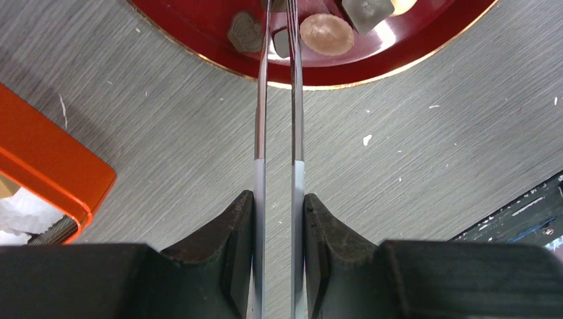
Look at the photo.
The along-axis distance from the fingertips to the orange box at [48, 162] works out to 0.037m.
The along-axis distance from the fingertips to the red plate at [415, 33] works out to 0.125m.
With respect to the fingers, the red plate is located on the right.
For alignment with the orange box at [48, 162], the direction of travel is left.
